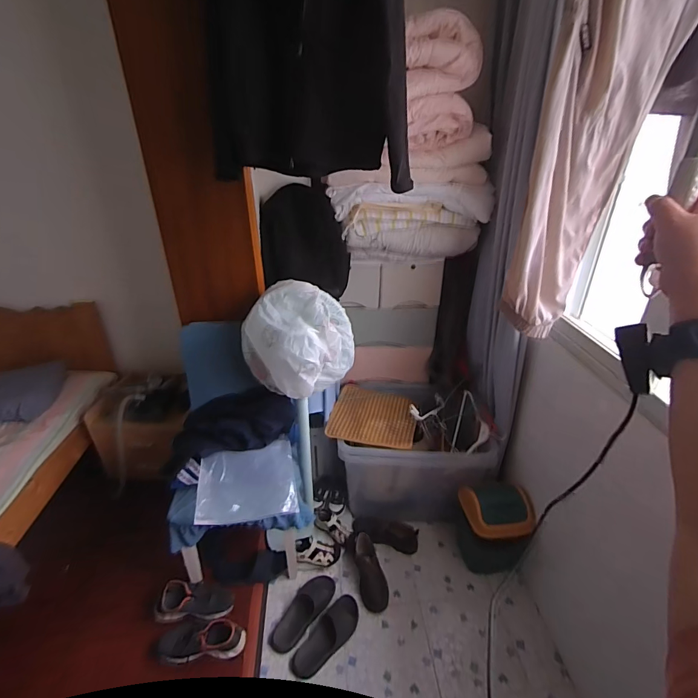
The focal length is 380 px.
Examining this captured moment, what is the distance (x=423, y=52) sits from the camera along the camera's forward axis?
1274 mm

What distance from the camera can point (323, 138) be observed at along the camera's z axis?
111.1cm

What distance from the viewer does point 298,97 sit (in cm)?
102.2

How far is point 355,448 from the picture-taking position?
1732 millimetres

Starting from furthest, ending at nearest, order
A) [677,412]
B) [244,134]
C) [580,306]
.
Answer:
[580,306], [244,134], [677,412]

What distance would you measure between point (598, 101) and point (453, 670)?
1688 millimetres

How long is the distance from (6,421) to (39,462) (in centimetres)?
44.1

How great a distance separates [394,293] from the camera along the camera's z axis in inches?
73.47

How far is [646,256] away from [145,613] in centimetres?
194.7

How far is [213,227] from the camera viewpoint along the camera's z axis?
140.3 cm

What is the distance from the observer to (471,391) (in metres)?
1.884

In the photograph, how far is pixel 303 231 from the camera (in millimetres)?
1579

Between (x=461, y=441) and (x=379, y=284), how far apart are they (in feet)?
2.739

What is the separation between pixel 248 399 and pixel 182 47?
115.4 cm

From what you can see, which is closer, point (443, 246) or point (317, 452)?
point (443, 246)

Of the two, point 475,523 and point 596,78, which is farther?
point 475,523

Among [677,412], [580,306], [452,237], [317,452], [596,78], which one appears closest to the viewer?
[677,412]

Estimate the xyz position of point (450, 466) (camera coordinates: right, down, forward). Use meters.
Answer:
(0.450, 0.517, 1.699)

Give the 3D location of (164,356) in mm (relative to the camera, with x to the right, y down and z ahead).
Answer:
(-1071, 42, 2233)

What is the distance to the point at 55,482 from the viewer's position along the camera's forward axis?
5.812ft

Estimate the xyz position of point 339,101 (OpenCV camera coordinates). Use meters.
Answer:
(-0.025, -0.689, 1.058)

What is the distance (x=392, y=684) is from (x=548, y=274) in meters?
1.452
